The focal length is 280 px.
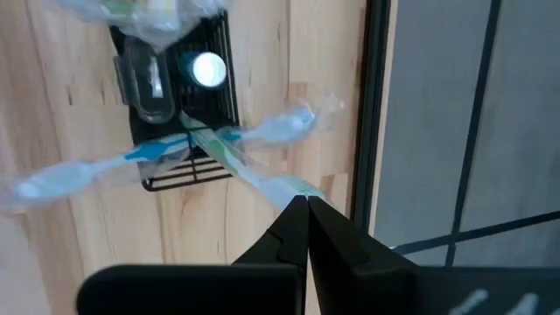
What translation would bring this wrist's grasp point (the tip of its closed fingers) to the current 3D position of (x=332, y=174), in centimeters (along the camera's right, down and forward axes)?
(5.7, 0.2, 26.3)

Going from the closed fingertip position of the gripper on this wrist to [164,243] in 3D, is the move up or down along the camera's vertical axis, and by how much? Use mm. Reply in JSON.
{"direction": "down", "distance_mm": 76}

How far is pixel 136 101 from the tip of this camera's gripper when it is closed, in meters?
0.144

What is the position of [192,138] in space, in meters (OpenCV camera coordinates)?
(-0.065, -0.015, 0.213)

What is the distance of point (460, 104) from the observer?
1.594 m

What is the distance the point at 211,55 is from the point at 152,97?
0.161 feet

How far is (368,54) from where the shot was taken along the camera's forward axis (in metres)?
0.338

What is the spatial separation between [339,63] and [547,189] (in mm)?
2600

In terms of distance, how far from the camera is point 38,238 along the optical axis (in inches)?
10.69

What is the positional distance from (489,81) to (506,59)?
162 mm

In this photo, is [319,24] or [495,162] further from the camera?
[495,162]

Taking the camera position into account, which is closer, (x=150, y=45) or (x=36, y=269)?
(x=150, y=45)

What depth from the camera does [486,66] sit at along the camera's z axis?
5.239 ft

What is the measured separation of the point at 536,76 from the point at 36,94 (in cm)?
241.0

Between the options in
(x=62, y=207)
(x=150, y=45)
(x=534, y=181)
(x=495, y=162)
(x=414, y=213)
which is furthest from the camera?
(x=534, y=181)

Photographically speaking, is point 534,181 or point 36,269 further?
point 534,181

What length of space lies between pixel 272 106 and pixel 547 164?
2.560 m

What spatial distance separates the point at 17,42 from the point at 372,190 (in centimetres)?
39.7

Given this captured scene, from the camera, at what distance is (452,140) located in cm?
163.3

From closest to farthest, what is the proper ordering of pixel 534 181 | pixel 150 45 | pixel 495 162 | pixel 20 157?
pixel 150 45 < pixel 20 157 < pixel 495 162 < pixel 534 181

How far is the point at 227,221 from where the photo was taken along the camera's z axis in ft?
1.106

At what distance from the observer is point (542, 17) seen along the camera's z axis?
1.659 m

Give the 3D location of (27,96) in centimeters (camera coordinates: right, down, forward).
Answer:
(-21.8, -5.4, 24.3)

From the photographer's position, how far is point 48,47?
24.0 centimetres

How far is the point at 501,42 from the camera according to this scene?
62.76 inches

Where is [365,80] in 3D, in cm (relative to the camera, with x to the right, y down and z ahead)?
(10.6, -9.7, 35.3)

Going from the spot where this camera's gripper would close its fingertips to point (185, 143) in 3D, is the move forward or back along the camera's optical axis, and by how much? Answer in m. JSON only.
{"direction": "forward", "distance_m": 0.102}
